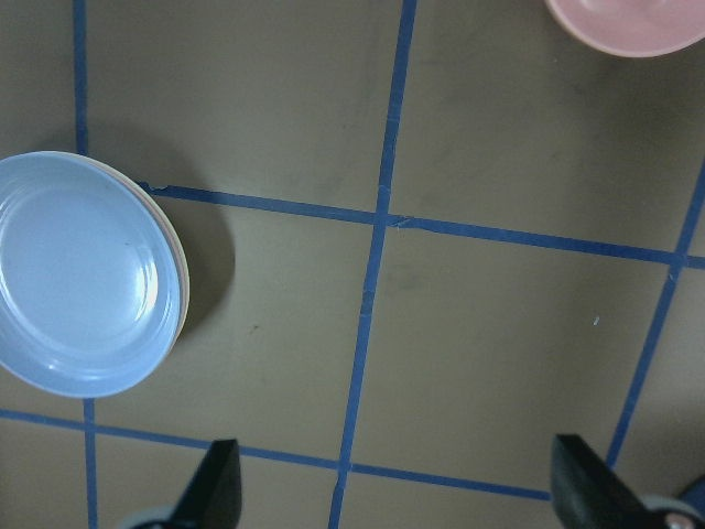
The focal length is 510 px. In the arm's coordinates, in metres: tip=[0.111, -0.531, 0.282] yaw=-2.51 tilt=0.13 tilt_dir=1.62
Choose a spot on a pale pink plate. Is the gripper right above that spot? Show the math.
Pale pink plate: at (625, 28)
Spot straight below the gripper: (393, 269)
Gap right in the picture ≈ 0.158 m
Gap up in the picture ≈ 0.175 m
Picture right, in the arm's axes = (cos(yaw), sin(yaw)) = (cos(-2.51), sin(-2.51)) = (-0.807, -0.590)
Picture up, in the arm's axes = (-sin(yaw), cos(yaw)) = (0.590, -0.807)
Move = gap right × picture right + gap up × picture up = 0.158 × (-0.807, -0.590) + 0.175 × (0.590, -0.807) = (-0.024, -0.234) m
Goal = tip + move = (0.111, -0.531) + (-0.024, -0.234) = (0.087, -0.765) m
Distance to move = √((-0.024)² + (-0.234)²) = 0.235 m
Lined up (within 0.02 m)? 0.235 ≥ 0.02, so no
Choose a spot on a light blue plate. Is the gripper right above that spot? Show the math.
Light blue plate: at (89, 276)
Spot straight below the gripper: (393, 269)
Gap right in the picture ≈ -0.261 m
Gap up in the picture ≈ -0.004 m
Picture right, in the arm's axes = (cos(yaw), sin(yaw)) = (cos(-2.51), sin(-2.51)) = (-0.807, -0.590)
Picture up, in the arm's axes = (-sin(yaw), cos(yaw)) = (0.590, -0.807)
Move = gap right × picture right + gap up × picture up = -0.261 × (-0.807, -0.590) + (-0.004) × (0.590, -0.807) = (0.208, 0.157) m
Goal = tip + move = (0.111, -0.531) + (0.208, 0.157) = (0.319, -0.374) m
Distance to move = √(0.208² + 0.157²) = 0.261 m
Lined up (within 0.02 m)? 0.261 ≥ 0.02, so no
